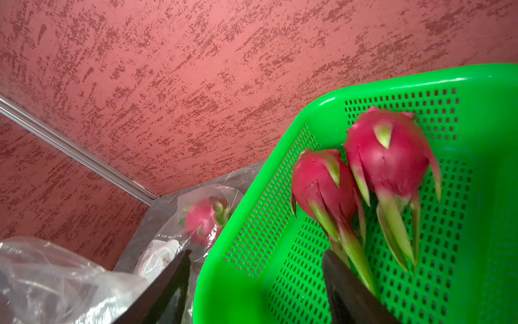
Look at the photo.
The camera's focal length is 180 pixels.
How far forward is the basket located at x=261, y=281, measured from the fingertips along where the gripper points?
4 inches.

